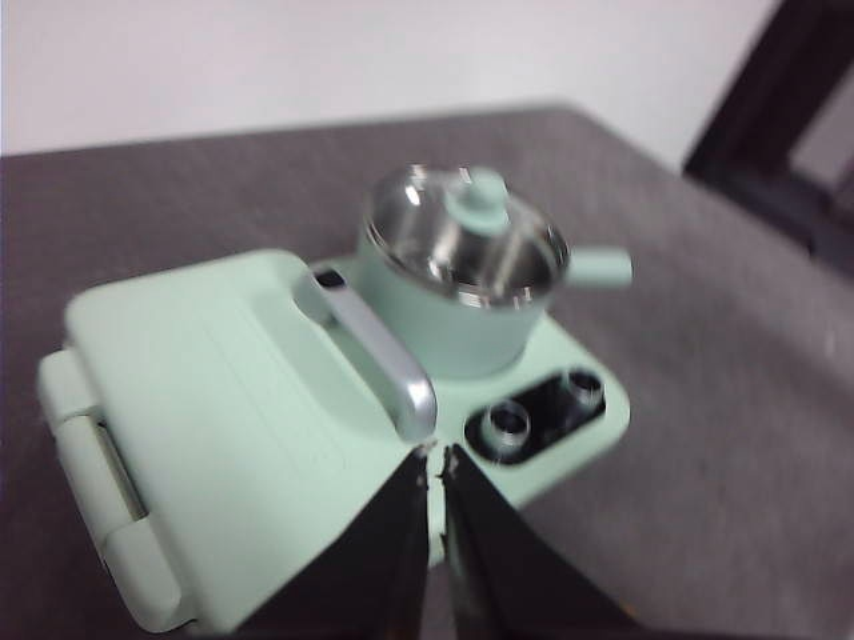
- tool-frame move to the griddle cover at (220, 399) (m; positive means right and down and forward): (-0.131, 0.101, 0.220)
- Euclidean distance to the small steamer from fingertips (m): 0.281
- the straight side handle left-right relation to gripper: right
